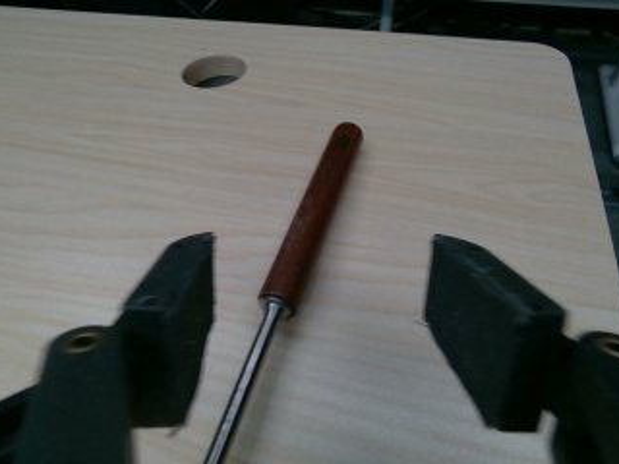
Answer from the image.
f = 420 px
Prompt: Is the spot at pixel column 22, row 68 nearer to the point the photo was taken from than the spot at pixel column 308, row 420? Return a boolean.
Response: False

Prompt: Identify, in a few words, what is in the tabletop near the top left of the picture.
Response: A round hole

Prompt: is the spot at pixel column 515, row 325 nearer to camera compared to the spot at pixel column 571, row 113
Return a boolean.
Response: True

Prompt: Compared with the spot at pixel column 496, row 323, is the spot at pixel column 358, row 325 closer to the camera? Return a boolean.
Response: False

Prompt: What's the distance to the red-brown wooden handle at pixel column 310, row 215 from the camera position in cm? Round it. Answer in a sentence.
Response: The camera is 19 cm from the red-brown wooden handle at pixel column 310, row 215.

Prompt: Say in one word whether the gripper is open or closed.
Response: Open

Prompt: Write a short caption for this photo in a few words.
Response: Wooden-handled utensil between gripper fingers

